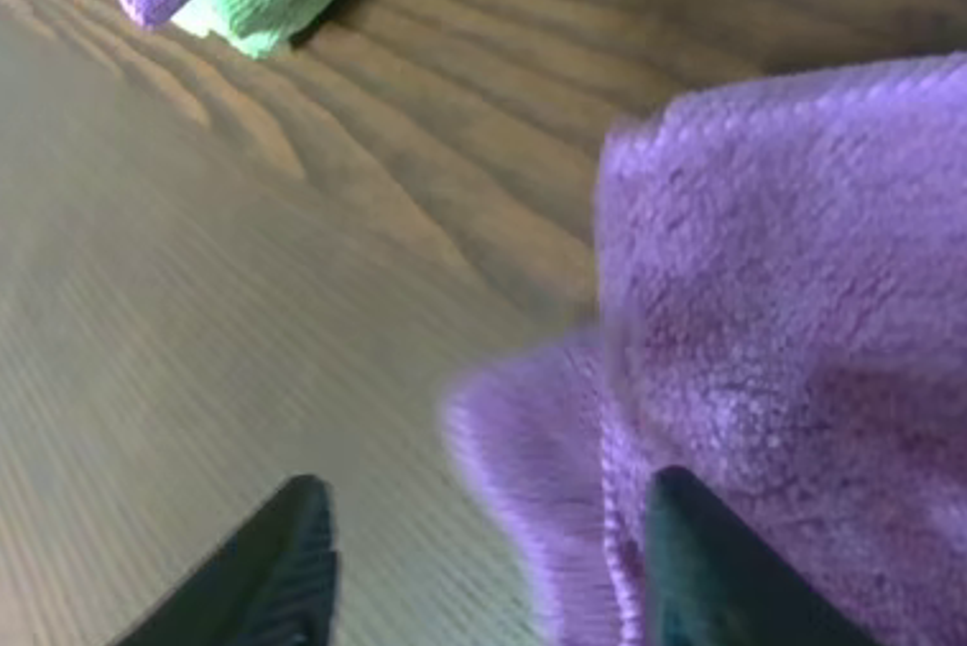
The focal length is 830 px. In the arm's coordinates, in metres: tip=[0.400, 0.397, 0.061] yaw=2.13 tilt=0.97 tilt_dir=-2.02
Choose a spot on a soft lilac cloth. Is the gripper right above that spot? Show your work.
Soft lilac cloth: pixel (945, 335)
Going straight down, the gripper lands at: (715, 535)
Offset right in the image ≈ 0.043 m
Offset up in the image ≈ 0.029 m
Image right, in the arm's axes = (cos(yaw), sin(yaw)) = (cos(2.13), sin(2.13)) = (-0.531, 0.848)
Image up, in the arm's axes = (-sin(yaw), cos(yaw)) = (-0.848, -0.531)
Move = offset right × image right + offset up × image up = 0.043 × (-0.531, 0.848) + 0.029 × (-0.848, -0.531) = (-0.047, 0.021) m
Target = tip + move = (0.400, 0.397) + (-0.047, 0.021) = (0.353, 0.418) m
Length of the move = √((-0.047)² + 0.021²) = 0.051 m
Lined up (within 0.02 m)? 0.051 ≥ 0.02, so no
